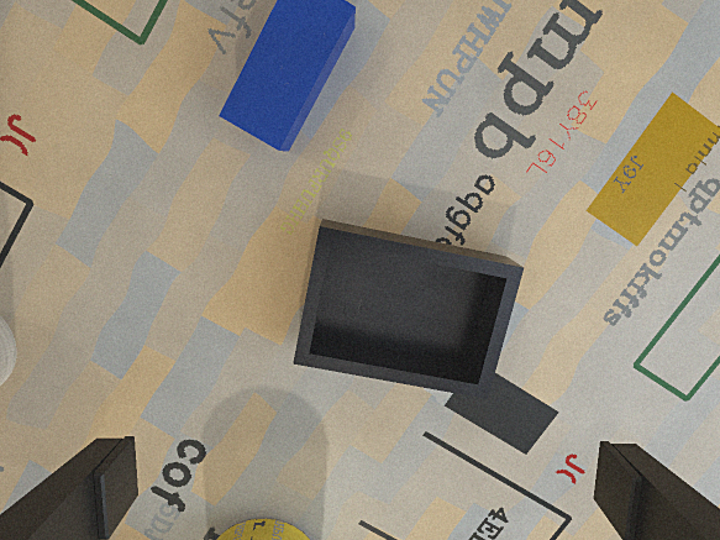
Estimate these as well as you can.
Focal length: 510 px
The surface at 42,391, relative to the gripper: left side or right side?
Left.

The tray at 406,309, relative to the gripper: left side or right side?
Right.

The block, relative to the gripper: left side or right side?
Left.

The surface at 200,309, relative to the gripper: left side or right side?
Left.

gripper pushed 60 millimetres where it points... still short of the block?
Yes.

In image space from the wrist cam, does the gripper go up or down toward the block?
Up.

